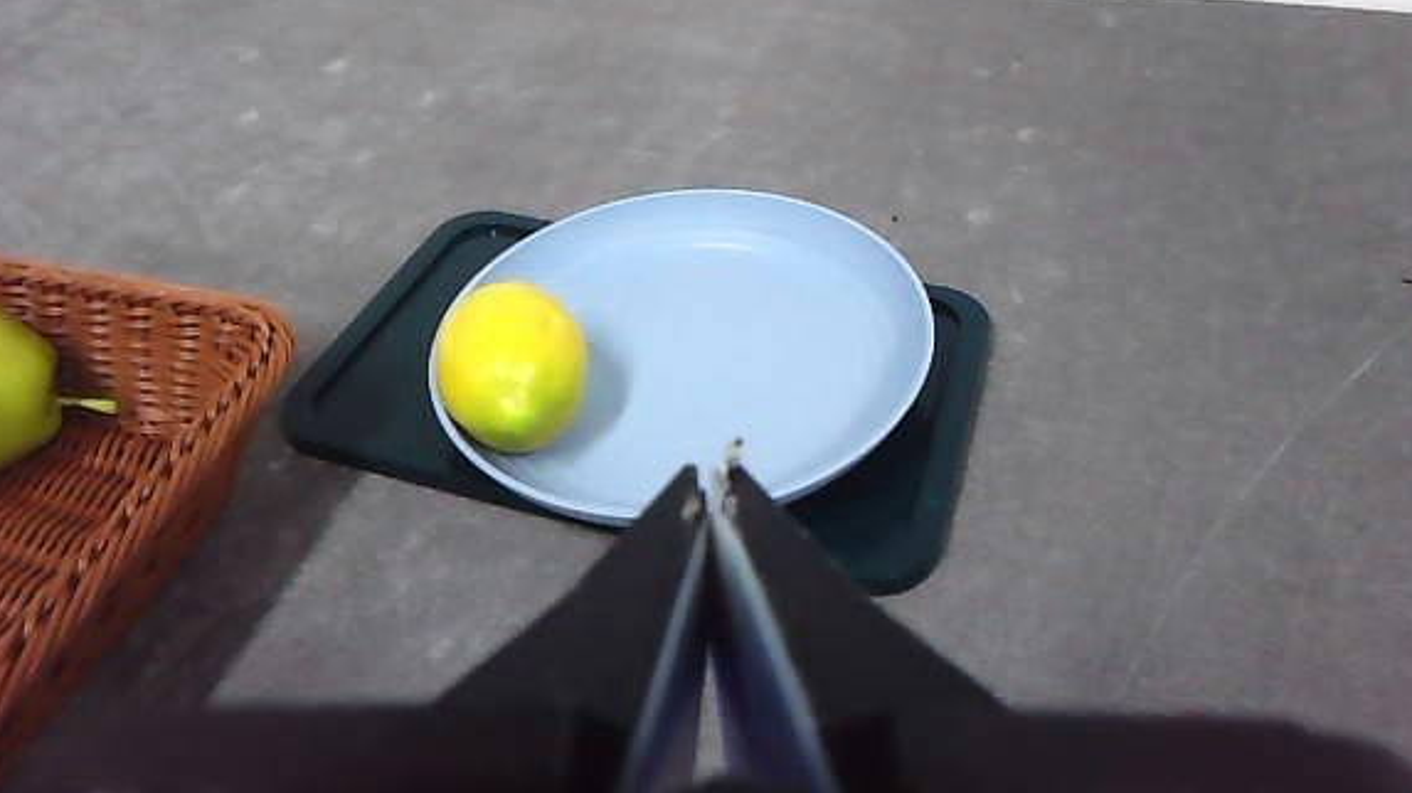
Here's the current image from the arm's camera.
The basket at <146, 491> would linger in the frame longest under a pan in which direction, right or left?
A) left
B) right
A) left

Where would the basket at <146, 491> land, bottom or top, once the image is given a quarter-turn clockwise?
A) bottom
B) top
B) top

